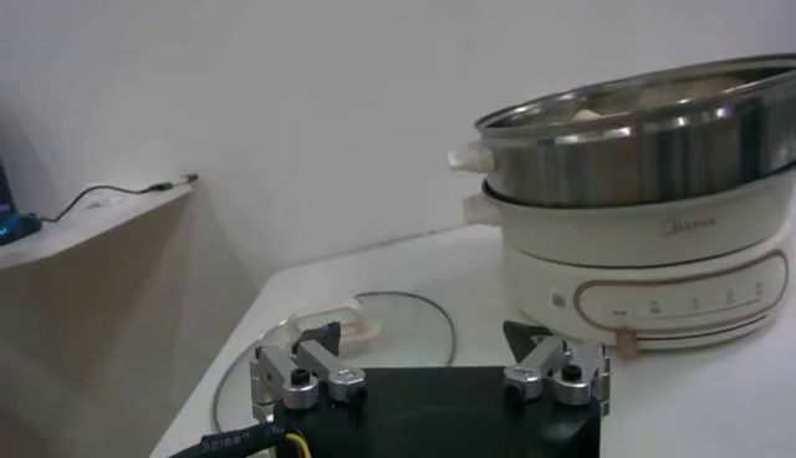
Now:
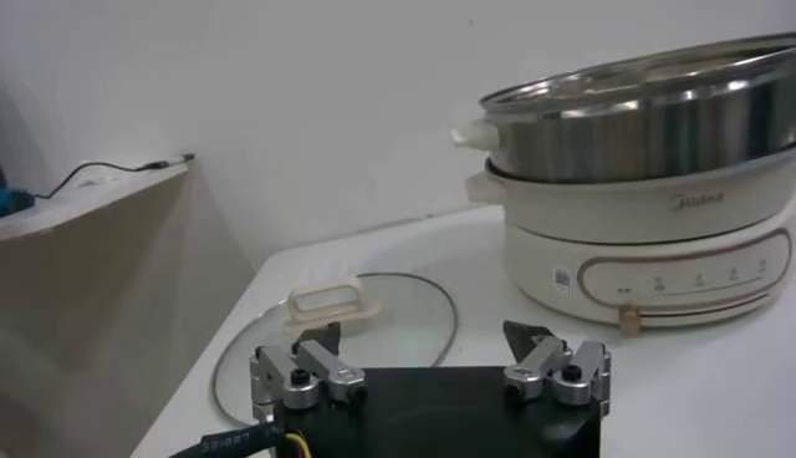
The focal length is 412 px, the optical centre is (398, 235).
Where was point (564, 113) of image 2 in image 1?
[557, 139]
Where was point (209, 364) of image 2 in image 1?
[210, 386]
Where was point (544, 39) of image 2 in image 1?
[540, 58]
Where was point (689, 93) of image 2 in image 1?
[681, 120]
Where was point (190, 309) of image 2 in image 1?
[194, 327]
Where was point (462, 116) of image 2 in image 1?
[457, 138]
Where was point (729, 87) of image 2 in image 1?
[720, 114]
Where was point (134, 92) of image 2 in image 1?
[139, 116]
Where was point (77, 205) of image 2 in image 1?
[82, 230]
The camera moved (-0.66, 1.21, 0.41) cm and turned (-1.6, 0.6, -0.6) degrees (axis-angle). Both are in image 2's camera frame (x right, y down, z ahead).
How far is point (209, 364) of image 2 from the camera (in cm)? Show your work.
Same point in image 1: (210, 386)
Lens distortion: small
With the camera's turn undone = (210, 386) rotated by (1.6, -0.6, 0.6) degrees = (205, 372)
Parallax in y = 372 − 364 = 8 px, too small to triangulate
Depth ≈ 49.0 cm
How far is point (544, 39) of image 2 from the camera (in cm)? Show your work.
Same point in image 1: (540, 58)
Lens distortion: small
With the camera's turn undone = (540, 58) rotated by (1.6, -0.6, 0.6) degrees = (539, 46)
Parallax in y = 46 − 39 = 7 px, too small to triangulate
Depth ≈ 69.8 cm
